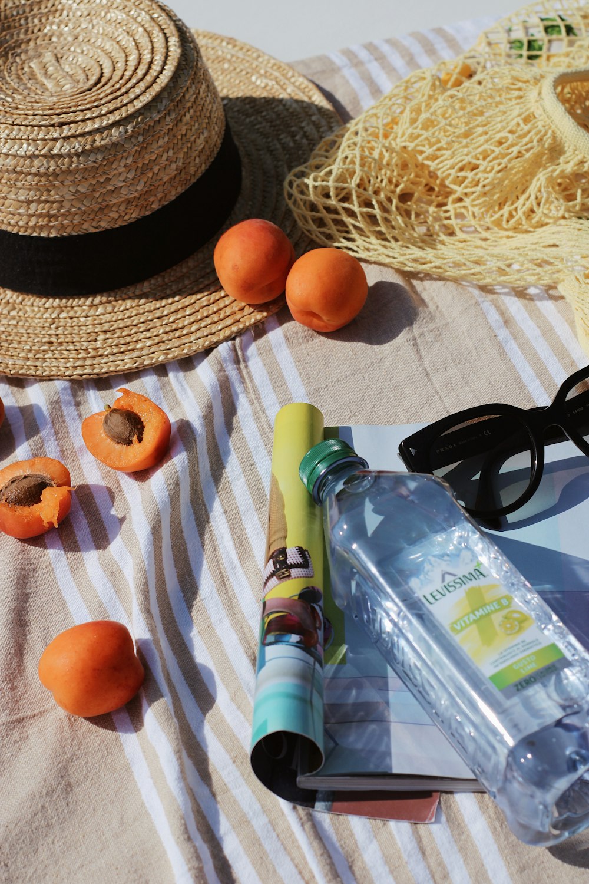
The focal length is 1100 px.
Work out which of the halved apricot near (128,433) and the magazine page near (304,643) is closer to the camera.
magazine page
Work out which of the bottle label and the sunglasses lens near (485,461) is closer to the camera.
bottle label
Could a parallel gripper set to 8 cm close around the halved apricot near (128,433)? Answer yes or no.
yes
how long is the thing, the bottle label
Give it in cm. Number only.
6.3
